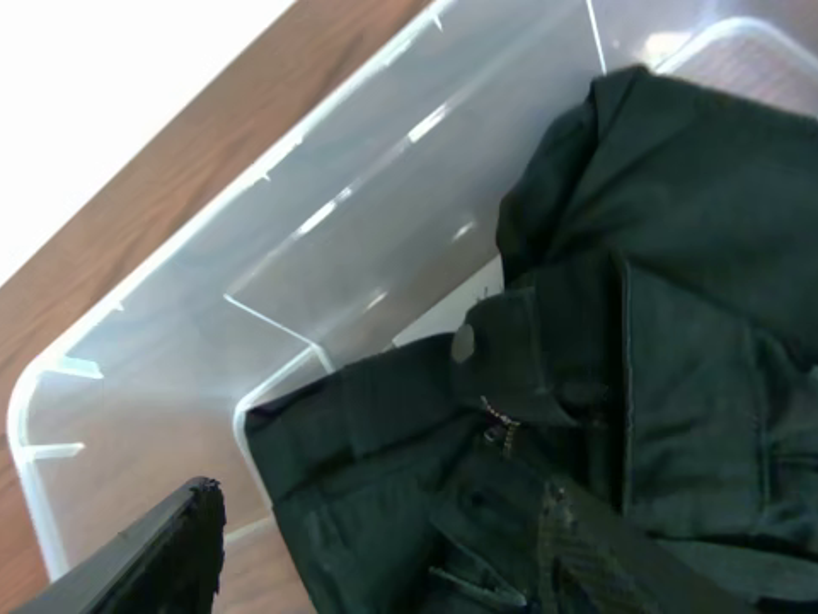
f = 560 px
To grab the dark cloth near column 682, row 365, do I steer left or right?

right

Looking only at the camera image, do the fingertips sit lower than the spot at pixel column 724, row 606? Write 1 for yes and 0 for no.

0

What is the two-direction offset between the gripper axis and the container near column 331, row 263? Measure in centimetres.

left 1.7, then down 2.6

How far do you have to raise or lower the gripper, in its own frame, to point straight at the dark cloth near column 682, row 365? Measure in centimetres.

down 2.1

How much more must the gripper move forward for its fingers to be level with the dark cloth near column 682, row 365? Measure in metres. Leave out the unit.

0.078

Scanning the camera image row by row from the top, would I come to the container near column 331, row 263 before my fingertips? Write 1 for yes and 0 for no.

1

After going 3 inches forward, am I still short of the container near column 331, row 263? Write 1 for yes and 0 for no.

1

